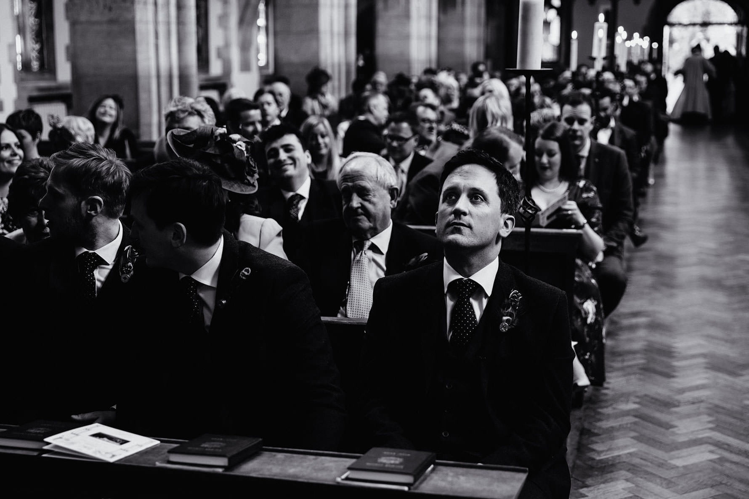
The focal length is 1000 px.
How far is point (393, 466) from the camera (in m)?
2.273
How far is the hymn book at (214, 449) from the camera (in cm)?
235.9
